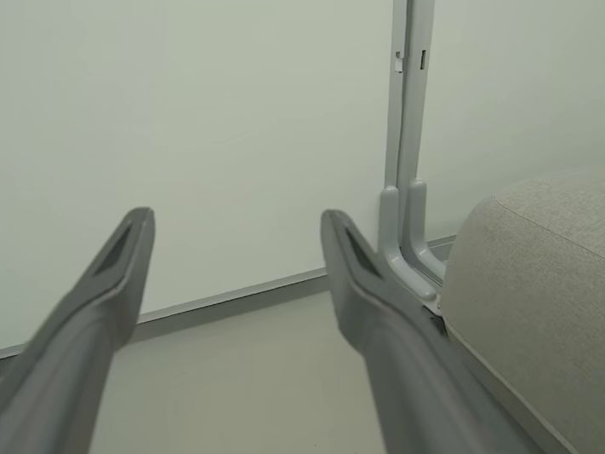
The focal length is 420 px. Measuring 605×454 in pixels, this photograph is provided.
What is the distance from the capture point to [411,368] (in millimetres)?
71

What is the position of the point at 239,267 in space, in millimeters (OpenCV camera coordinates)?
(-122, 79, 816)

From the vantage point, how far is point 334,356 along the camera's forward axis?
79.2 centimetres

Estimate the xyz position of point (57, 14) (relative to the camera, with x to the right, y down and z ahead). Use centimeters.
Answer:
(-33.3, -29.3, 50.5)

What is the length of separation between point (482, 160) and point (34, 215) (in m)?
0.893

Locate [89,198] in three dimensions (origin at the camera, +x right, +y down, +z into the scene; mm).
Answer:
(-343, -46, 630)

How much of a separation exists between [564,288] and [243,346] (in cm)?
52.0

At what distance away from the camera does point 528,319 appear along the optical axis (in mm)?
553

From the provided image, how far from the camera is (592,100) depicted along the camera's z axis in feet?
3.390

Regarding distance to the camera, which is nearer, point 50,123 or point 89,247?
point 50,123

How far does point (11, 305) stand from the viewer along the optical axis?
64.6 centimetres

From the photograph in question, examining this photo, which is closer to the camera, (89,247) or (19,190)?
(19,190)

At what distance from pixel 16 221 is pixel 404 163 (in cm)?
72.4

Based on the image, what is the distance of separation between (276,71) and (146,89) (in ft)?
0.713

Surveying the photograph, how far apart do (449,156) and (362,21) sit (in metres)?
0.352

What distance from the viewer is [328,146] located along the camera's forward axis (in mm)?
786

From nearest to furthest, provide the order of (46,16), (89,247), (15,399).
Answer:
1. (15,399)
2. (46,16)
3. (89,247)

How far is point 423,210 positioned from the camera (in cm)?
93.7

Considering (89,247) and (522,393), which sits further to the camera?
(89,247)

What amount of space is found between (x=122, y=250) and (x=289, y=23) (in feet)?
2.169

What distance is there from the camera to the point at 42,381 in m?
0.059

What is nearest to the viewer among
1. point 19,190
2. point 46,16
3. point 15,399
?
point 15,399

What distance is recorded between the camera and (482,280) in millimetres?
622
